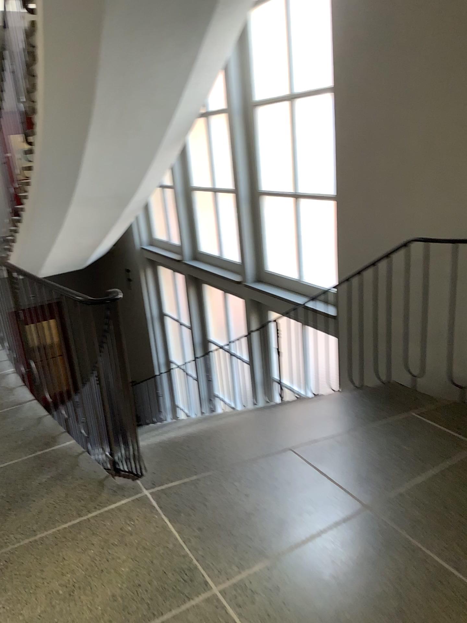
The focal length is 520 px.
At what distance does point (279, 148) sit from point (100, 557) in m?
3.87

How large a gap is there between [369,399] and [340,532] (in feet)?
3.78

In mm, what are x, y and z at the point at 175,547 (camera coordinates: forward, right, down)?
(2041, -233, 936)

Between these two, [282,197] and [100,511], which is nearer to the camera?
[100,511]

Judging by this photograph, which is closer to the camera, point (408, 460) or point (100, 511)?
point (100, 511)

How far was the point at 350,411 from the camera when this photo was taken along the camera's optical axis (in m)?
2.92

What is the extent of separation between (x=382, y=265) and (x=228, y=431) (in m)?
1.74

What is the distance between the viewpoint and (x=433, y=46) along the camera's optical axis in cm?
298

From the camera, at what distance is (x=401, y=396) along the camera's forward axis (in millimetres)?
3068

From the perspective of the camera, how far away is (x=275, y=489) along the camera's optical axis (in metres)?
2.32

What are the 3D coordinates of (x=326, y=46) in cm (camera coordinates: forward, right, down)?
(399, 70, -203)

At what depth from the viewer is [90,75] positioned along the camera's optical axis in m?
3.94

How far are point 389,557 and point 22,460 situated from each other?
1883mm

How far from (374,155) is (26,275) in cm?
239

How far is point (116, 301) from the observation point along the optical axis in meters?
2.44

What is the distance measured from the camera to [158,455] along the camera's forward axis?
264cm

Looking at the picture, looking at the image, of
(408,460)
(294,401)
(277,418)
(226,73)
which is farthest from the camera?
(226,73)

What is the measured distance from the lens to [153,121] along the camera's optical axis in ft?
15.4

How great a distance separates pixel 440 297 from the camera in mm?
3350

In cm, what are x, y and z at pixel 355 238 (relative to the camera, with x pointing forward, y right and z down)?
(391, 91, -54)

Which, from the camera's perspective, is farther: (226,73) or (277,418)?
(226,73)

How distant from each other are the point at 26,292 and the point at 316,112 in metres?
2.76

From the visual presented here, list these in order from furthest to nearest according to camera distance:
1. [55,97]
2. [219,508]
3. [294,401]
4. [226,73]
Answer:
[226,73]
[55,97]
[294,401]
[219,508]
